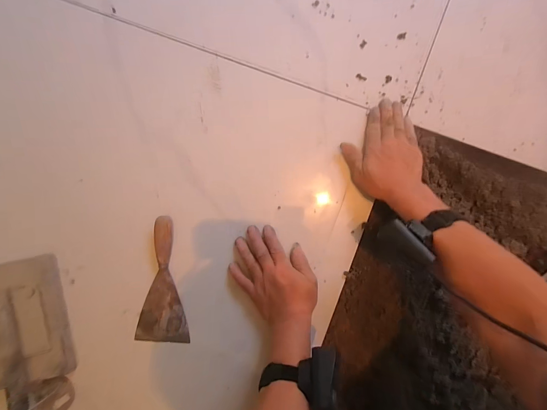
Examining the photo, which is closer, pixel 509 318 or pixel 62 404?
pixel 509 318

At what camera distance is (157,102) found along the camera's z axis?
492 mm

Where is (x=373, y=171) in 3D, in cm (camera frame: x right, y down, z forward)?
(15.5, -5.2, 44.7)

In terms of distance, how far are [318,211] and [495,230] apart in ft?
0.966

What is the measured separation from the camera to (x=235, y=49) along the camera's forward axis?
0.500 metres

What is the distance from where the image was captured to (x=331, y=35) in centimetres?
49.3

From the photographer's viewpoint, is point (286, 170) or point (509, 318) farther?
point (286, 170)

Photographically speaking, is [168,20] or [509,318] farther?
[168,20]

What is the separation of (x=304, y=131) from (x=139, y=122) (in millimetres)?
285

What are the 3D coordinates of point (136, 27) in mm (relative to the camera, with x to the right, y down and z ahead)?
(-237, -307, 499)

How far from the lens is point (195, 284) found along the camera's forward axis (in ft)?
1.620

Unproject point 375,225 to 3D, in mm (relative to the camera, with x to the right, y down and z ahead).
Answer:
(170, 35, 482)

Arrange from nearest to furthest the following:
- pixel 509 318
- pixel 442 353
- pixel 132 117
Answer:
pixel 509 318
pixel 442 353
pixel 132 117

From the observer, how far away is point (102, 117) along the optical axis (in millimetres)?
511

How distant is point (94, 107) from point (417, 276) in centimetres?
61.7

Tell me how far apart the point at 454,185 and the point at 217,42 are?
475 mm

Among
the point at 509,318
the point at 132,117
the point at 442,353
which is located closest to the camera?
the point at 509,318

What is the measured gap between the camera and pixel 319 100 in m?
0.491

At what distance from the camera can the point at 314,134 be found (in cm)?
48.8

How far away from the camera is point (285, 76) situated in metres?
0.495

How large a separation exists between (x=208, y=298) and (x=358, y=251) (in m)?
0.268

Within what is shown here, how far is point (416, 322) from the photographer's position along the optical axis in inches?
18.51

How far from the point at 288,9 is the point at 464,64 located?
0.309 meters
